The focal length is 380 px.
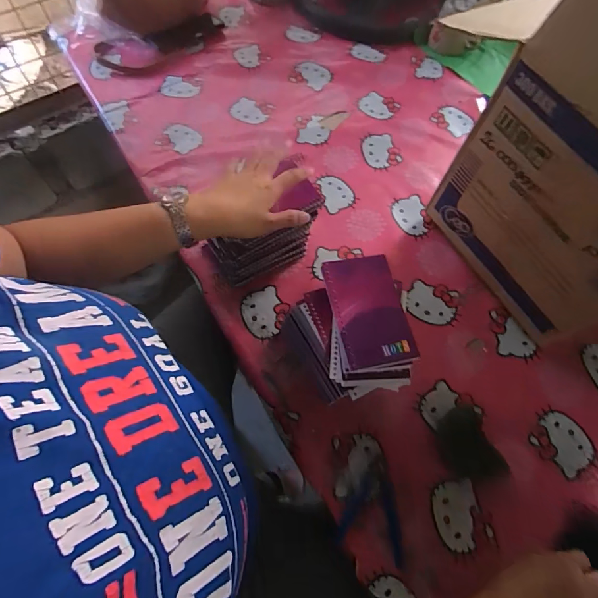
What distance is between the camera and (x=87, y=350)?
257 millimetres

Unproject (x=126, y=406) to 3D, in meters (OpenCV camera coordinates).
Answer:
(-0.114, 0.070, 0.252)

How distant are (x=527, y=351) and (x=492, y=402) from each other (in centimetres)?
9.8

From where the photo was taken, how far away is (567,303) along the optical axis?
1.608 feet

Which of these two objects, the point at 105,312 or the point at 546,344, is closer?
the point at 105,312

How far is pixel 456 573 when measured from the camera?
452 millimetres

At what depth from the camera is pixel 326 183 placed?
2.302 feet

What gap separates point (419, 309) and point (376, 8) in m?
0.790

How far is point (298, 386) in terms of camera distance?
0.559m

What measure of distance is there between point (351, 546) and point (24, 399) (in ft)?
1.392

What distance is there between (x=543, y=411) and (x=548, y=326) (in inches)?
4.71

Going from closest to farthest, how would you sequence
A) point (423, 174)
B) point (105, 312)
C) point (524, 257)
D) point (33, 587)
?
1. point (33, 587)
2. point (105, 312)
3. point (524, 257)
4. point (423, 174)

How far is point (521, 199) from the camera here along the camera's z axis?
489mm

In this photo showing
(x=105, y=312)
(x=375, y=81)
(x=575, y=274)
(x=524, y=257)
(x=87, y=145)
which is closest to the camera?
(x=105, y=312)

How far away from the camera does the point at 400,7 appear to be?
92.3 cm

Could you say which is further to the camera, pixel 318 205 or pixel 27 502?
pixel 318 205

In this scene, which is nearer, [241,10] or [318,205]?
[318,205]

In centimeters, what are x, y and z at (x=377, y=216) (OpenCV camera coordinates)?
(13.6, -14.6, 67.4)

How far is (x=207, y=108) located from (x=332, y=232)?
1.238 feet

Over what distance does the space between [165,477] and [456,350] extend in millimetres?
468

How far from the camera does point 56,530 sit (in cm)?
18.4

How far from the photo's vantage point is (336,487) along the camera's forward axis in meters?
0.490

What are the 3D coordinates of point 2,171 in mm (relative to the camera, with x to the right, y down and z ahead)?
(-756, -326, 966)
